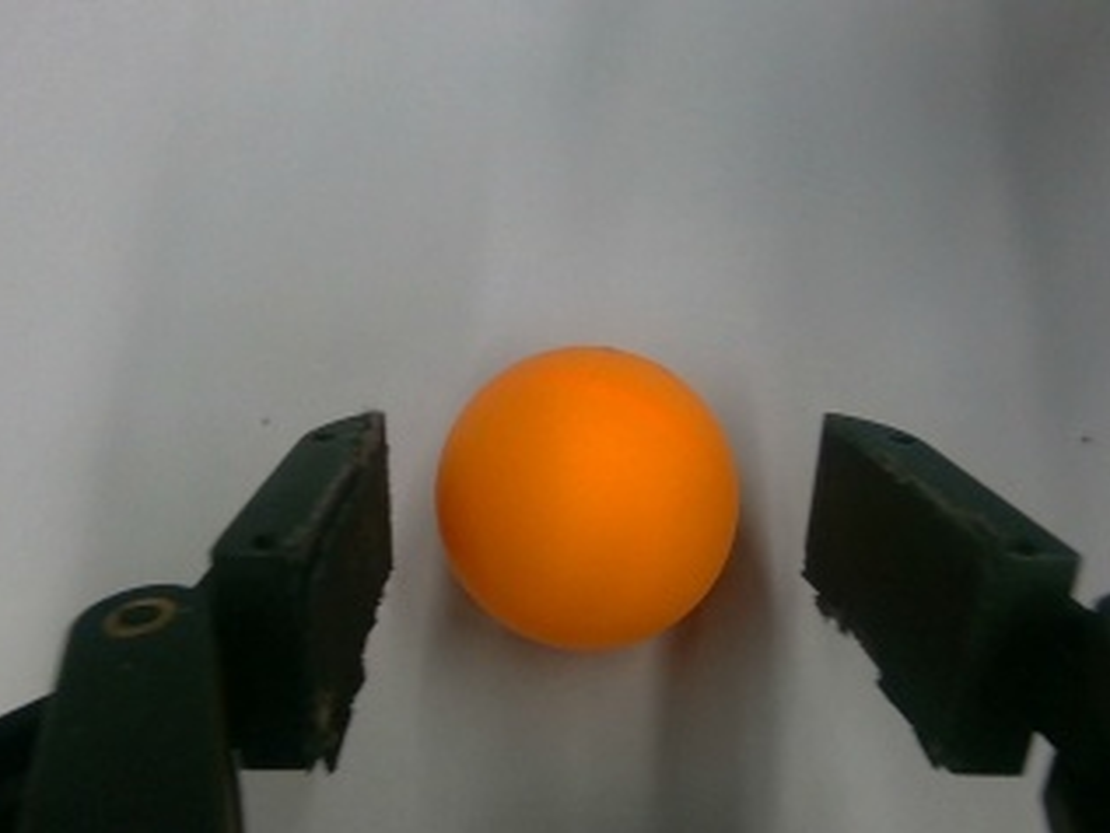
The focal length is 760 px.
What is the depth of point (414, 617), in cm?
12.3
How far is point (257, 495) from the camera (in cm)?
7.5
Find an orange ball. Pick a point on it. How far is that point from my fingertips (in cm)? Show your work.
Where the fingertips would meet: pixel (600, 470), depth ≈ 11.4 cm
Orange ball: pixel (583, 470), depth ≈ 8.9 cm
Ahead = object depth - fingertip depth = 8.9 - 11.4 = -2.5 cm
Right of the fingertips ≈ -0.4 cm
Down from the fingertips ≈ -0.2 cm
Total distance = √(ahead² + right² + down²) = √((-2.5)² + (-0.4)² + (-0.2)²) = 2.5 cm
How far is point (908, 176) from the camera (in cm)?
13.9
